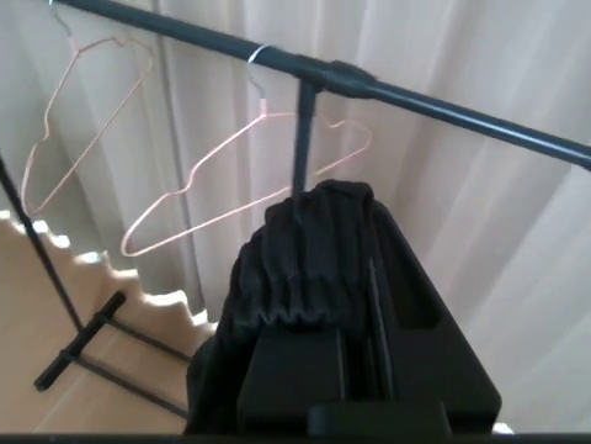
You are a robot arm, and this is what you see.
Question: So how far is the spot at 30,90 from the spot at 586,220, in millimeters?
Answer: It's about 1350 millimeters.

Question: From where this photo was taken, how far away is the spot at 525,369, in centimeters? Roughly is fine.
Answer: Depth: 103 centimeters.

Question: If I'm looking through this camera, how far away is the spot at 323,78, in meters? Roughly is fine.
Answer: Looks like 0.42 meters.

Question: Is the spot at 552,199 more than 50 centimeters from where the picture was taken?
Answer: Yes

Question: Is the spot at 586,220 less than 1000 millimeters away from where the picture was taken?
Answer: Yes

